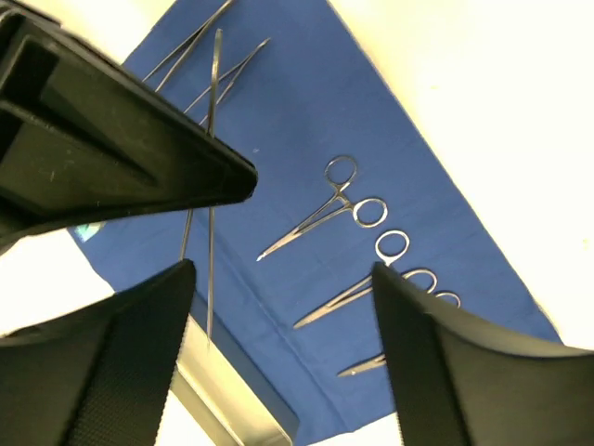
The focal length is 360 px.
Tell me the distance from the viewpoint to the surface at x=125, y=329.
Estimated at 90 millimeters.

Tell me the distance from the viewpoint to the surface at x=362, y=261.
Estimated at 320 millimeters.

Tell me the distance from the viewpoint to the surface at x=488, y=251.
Estimated at 289 millimeters.

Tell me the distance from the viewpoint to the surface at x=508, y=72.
Estimated at 255 millimeters.

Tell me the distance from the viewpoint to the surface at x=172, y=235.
Estimated at 368 millimeters.

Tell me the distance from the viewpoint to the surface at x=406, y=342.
Estimated at 102 millimeters.

